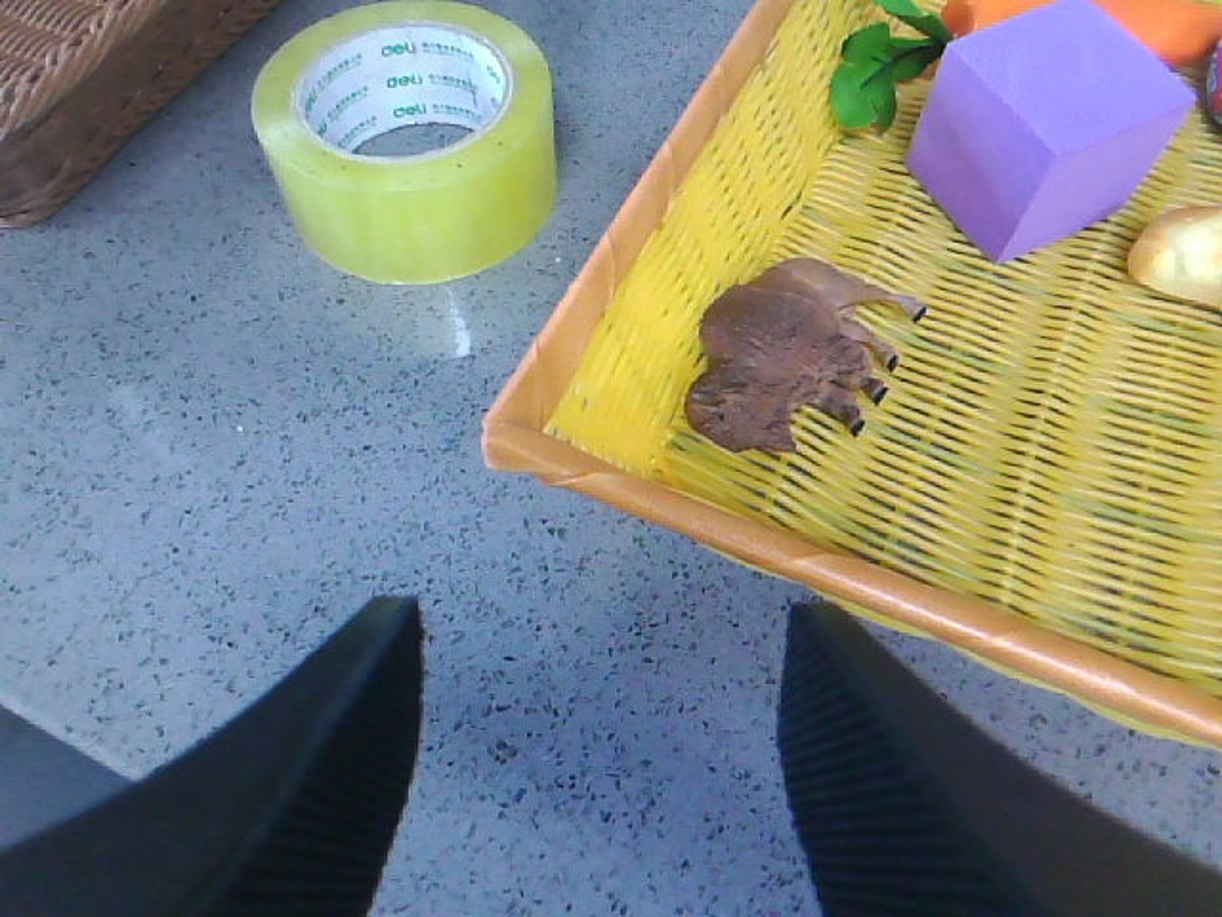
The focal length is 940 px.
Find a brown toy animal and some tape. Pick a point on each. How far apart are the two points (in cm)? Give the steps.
Brown toy animal: at (787, 344), depth ≈ 29.1 cm
Tape: at (440, 214), depth ≈ 33.3 cm
Offset in the image plane ≈ 12.5 cm
Depth offset = 33.3 - 29.1 = 4.2 cm
Straight-line distance = sqrt(offset in the image plane^2 + depth offset^2) = sqrt(12.5^2 + 4.2^2) = 13.2 cm
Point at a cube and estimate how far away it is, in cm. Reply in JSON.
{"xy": [1051, 115], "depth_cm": 30.8}
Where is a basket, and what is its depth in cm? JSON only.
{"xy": [90, 67], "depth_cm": 36.3}
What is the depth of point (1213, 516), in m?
0.288
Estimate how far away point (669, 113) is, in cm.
40.4
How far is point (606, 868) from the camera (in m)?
0.245
